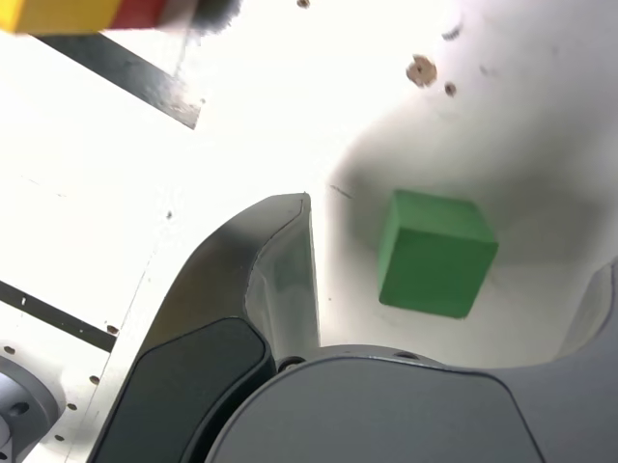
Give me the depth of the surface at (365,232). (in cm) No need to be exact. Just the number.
20
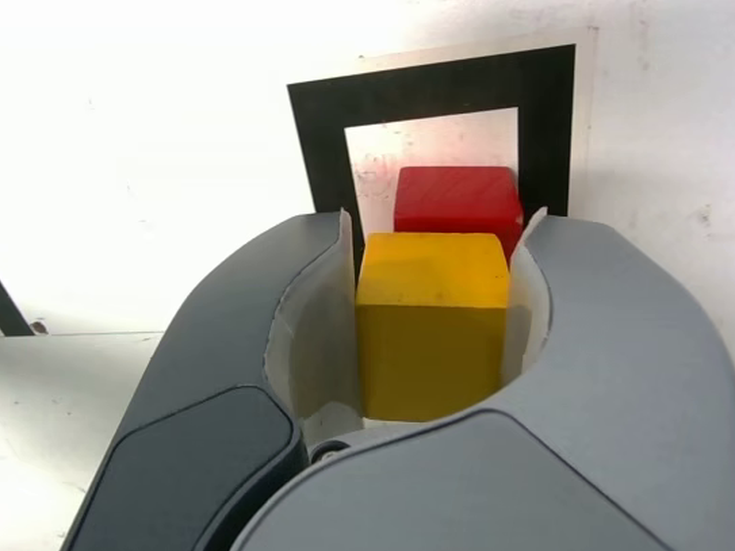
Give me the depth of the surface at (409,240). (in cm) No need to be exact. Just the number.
15
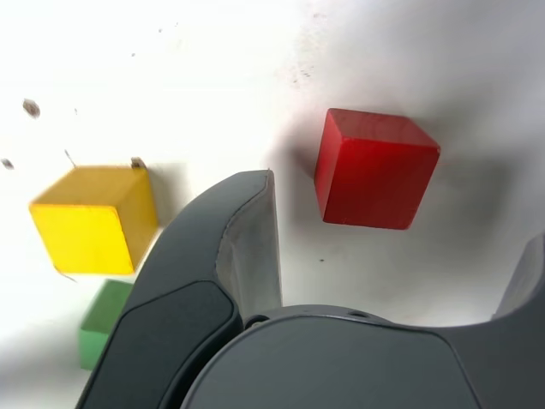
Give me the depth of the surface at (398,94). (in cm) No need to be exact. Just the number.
16
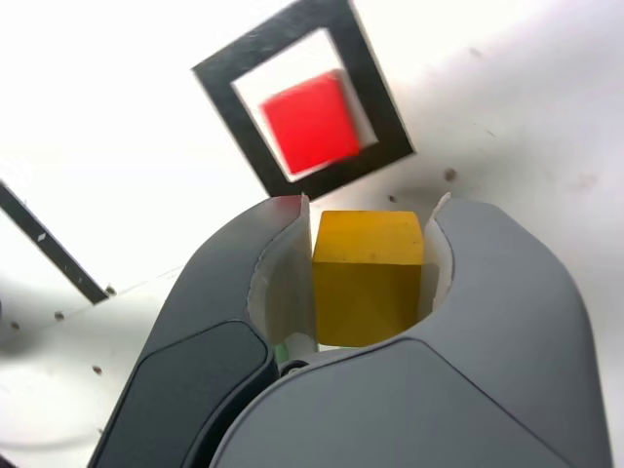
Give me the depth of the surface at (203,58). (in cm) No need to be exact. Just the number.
22
